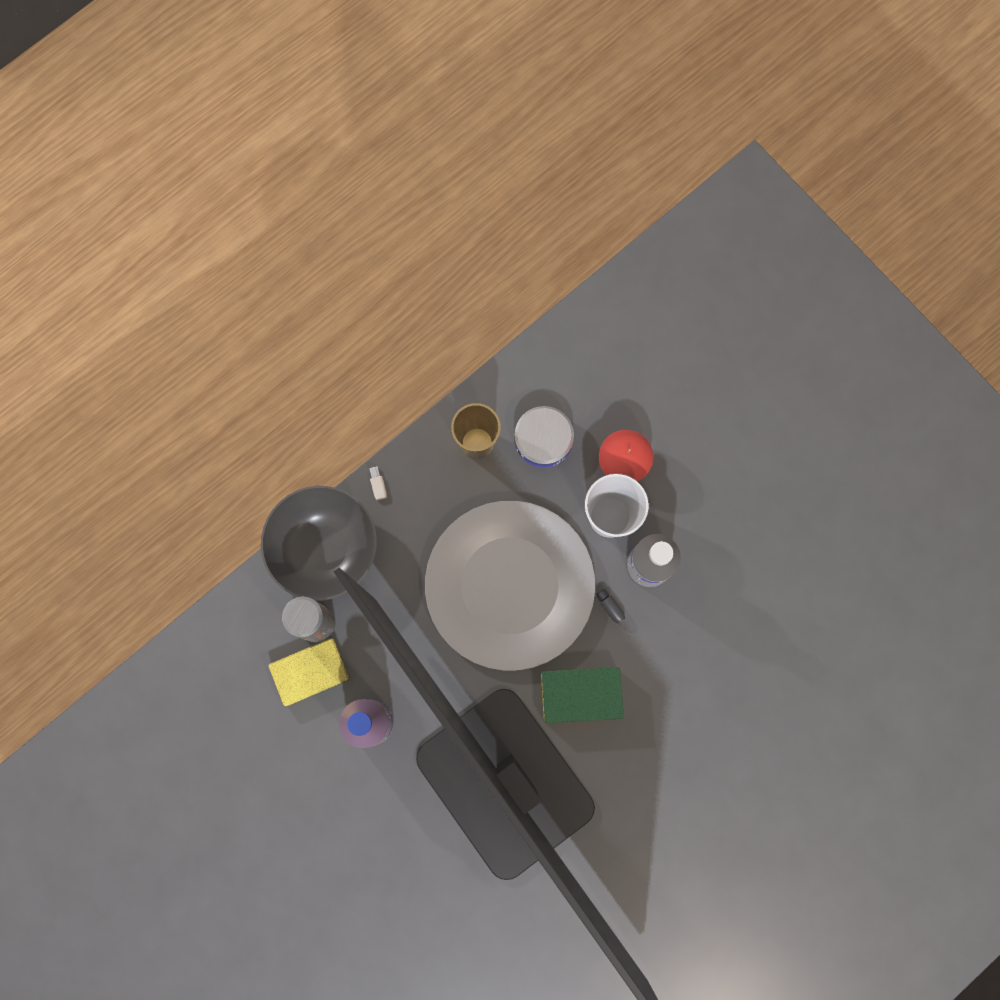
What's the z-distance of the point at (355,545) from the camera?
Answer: around 170 centimetres
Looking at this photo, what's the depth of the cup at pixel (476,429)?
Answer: around 173 centimetres
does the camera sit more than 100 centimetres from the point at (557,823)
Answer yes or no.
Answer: yes
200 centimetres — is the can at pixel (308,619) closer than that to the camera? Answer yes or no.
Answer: yes
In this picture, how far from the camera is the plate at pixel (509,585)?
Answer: around 169 centimetres
